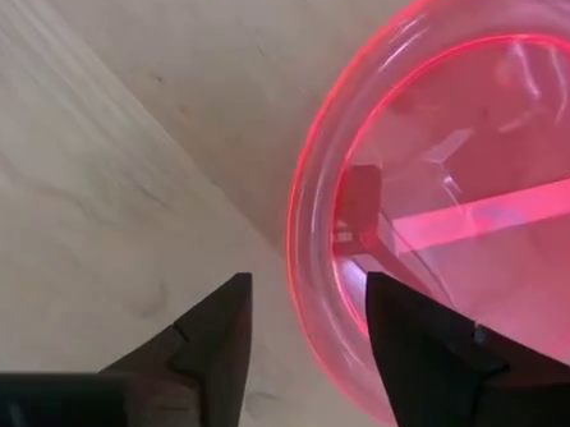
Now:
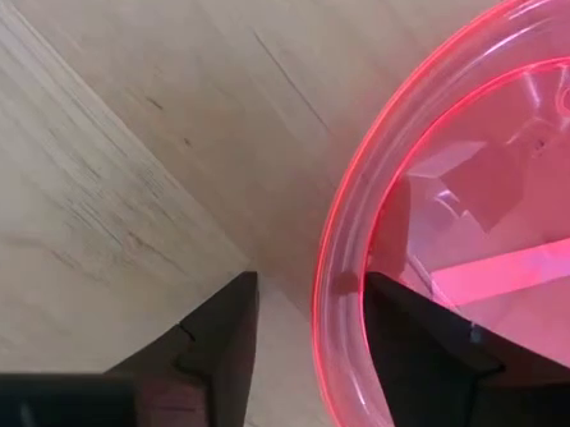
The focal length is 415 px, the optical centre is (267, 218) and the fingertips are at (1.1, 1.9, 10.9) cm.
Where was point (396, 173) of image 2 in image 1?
[355, 136]
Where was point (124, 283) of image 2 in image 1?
[132, 224]
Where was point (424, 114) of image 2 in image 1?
[376, 83]
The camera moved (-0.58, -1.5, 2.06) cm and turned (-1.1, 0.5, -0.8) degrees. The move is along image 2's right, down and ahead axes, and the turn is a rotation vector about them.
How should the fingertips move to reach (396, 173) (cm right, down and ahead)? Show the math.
In image 1: (355, 136)
Lens distortion: small
With the camera's turn undone = (355, 136) rotated by (1.1, -0.5, 0.8) degrees = (353, 129)
Parallax in y = 129 - 173 = -44 px
Pixels from centre = 129 - 218 = -89 px
Depth = (focal length · move down - pixels from centre · move ahead) / parallax = (415 · (-1.5) - (-89) · 2.06) / (-44) = (-622.5 - (-183.34)) / (-44) = -439.16 / (-44) = 10.0 cm
Right of the camera = (x - centre x) · depth / focal length = (396 - 267) · 10.0 / 415 = 3.1 cm
Down from the camera = (y - centre y) · depth / focal length = (173 - 218) · 10.0 / 415 = -1.1 cm
From the fingertips = (right, down, depth) - fingertips = (3.1, -1.1, 10.0) - (1.1, 1.9, 10.9) = (2.0, -3.0, -0.9) cm
Is that point where the fingertips would close? no
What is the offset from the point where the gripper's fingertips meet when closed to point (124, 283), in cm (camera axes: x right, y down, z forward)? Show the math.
In image 1: (132, 224)
Lens distortion: small
With the camera's turn undone = (132, 224) rotated by (1.1, -0.5, 0.8) degrees = (128, 214)
Parallax in y = 214 - 283 = -69 px
Pixels from centre = 214 - 218 = -4 px
Depth = (focal length · move down - pixels from centre · move ahead) / parallax = (415 · (-1.5) - (-4) · 2.06) / (-69) = (-622.5 - (-8.24)) / (-69) = -614.26 / (-69) = 8.9 cm
Right of the camera = (x - centre x) · depth / focal length = (124 - 267) · 8.9 / 415 = -3.1 cm
Down from the camera = (y - centre y) · depth / focal length = (283 - 218) · 8.9 / 415 = 1.4 cm
From the fingertips = (right, down, depth) - fingertips = (-3.1, 1.4, 8.9) - (1.1, 1.9, 10.9) = (-4.2, -0.5, -2.0) cm
Is that point where the fingertips would close? maybe
